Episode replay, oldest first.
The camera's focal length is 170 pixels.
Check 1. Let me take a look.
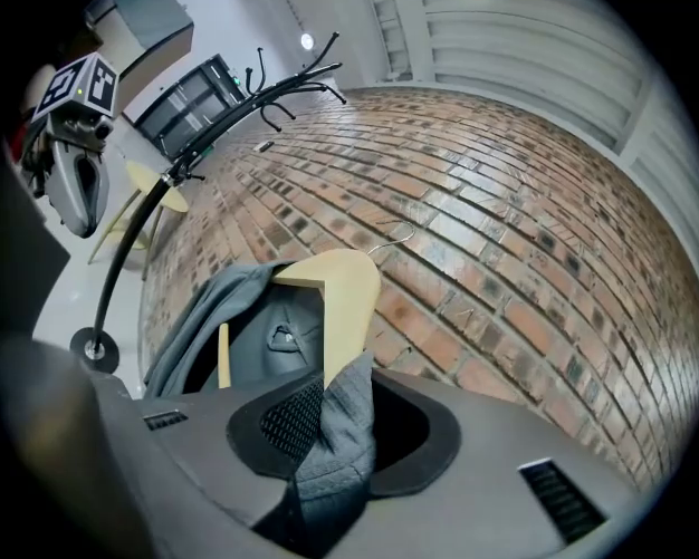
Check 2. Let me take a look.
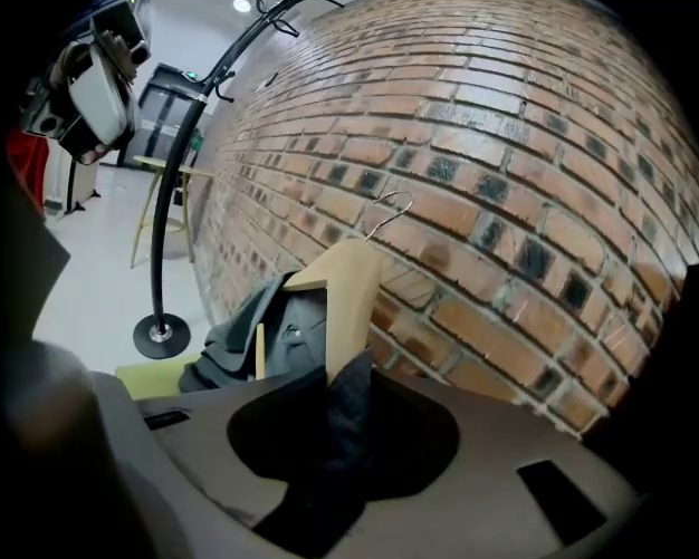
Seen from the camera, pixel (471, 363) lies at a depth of 20.0 cm.
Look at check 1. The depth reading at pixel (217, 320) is 15.1 cm.
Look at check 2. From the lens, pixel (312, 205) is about 36.9 cm away.
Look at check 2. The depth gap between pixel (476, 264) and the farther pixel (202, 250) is 82.2 cm.
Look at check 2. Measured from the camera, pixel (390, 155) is 26.3 cm away.
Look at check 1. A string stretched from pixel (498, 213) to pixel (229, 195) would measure 112.1 cm.
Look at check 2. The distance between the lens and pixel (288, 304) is 15.7 cm.
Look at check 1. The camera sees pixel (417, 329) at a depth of 26.4 cm.
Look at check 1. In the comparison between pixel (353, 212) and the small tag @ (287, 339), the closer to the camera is the small tag @ (287, 339).
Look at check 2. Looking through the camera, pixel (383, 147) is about 26.9 cm away.
